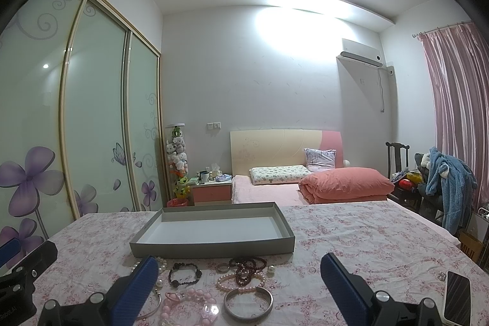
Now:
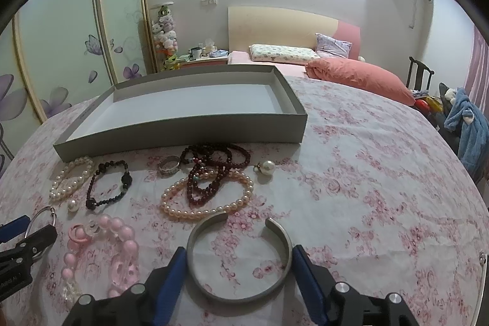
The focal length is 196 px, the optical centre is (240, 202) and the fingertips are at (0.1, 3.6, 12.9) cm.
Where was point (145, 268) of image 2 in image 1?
[220, 311]
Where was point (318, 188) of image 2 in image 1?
[303, 272]
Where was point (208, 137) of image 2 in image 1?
[242, 253]
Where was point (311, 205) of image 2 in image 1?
[299, 280]
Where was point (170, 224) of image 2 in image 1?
[230, 293]
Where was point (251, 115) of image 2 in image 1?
[265, 240]
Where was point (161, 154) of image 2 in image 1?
[215, 262]
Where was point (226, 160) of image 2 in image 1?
[253, 266]
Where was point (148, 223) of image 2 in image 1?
[217, 293]
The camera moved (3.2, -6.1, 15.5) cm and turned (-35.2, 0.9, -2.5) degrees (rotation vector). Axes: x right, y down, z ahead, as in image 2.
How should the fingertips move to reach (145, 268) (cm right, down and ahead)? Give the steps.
Match in image 1: (220, 311)
Lens distortion: too large to triangulate
Depth by eye ≈ 11.8 cm
Right of the camera ≈ -6.5 cm
Down from the camera ≈ 4.6 cm
Offset = (right, down, depth) - fingertips = (-6.5, 4.6, 11.8) - (0.1, 3.6, 12.9) = (-6.6, 1.0, -1.1) cm
Between the fingers? no
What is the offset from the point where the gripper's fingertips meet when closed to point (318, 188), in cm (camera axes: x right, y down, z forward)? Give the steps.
Match in image 1: (303, 272)
Lens distortion: too large to triangulate
Depth by eye ≈ 15.8 cm
Right of the camera ≈ 6.7 cm
Down from the camera ≈ -1.1 cm
Offset = (right, down, depth) - fingertips = (6.7, -1.1, 15.8) - (0.1, 3.6, 12.9) = (6.6, -4.7, 2.9) cm
Between the fingers? no
